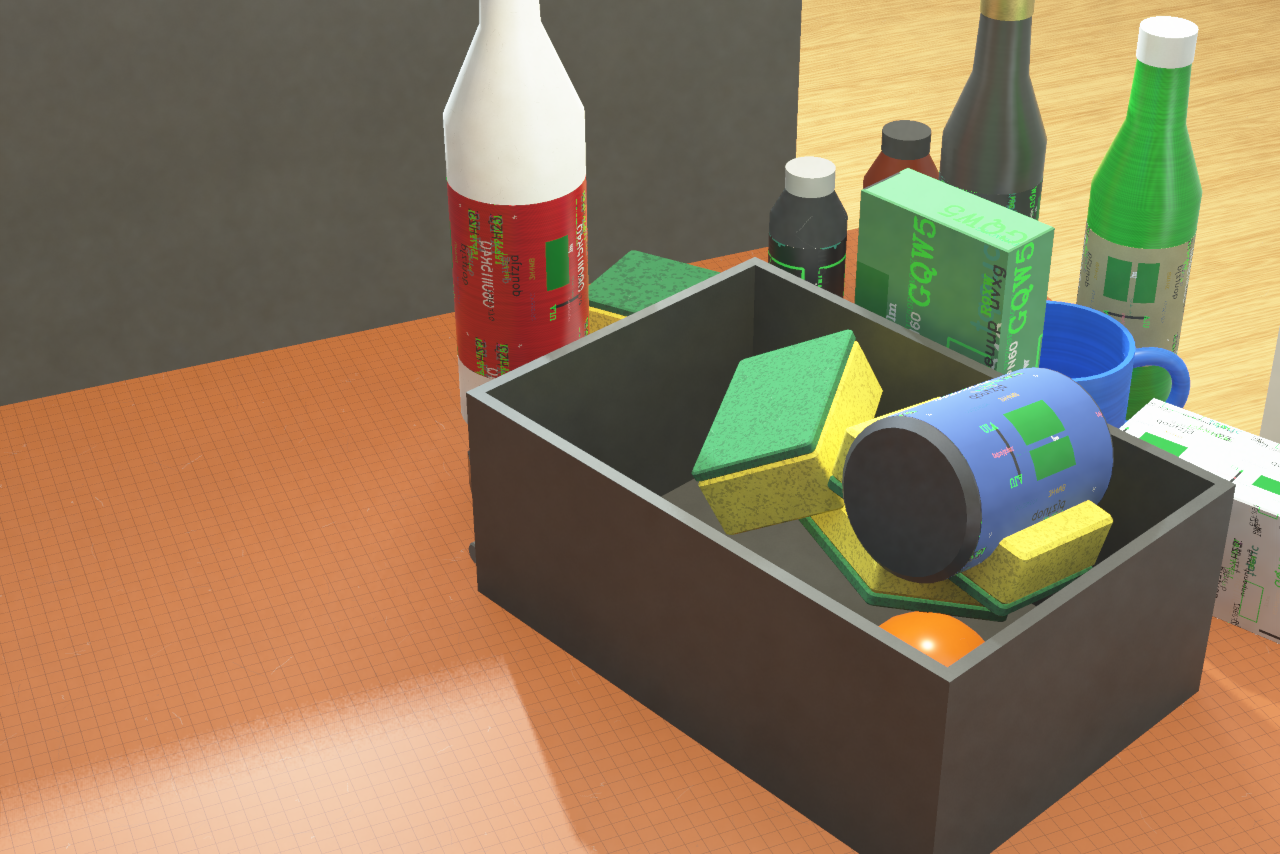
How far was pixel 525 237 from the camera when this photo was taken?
3.648ft

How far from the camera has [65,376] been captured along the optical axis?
58.87 inches

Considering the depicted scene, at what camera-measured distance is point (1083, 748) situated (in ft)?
3.046

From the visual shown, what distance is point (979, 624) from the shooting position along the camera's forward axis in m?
1.034

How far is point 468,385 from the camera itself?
1180mm

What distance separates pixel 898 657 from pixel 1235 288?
1966 millimetres

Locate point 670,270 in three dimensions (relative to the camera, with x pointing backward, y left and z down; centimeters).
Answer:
(-128.1, -1.9, -9.7)

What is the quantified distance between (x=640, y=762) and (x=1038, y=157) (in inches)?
17.62

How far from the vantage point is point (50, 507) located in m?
1.130

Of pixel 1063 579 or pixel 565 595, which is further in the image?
pixel 565 595

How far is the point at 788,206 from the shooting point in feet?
4.079

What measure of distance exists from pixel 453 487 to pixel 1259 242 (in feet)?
6.216

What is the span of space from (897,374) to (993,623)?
0.135m

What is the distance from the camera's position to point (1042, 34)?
3386mm

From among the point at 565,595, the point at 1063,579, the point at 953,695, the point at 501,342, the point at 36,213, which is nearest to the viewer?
the point at 953,695

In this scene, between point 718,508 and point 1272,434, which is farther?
point 1272,434

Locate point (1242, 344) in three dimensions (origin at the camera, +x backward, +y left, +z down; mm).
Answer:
(-2545, -739, -101)
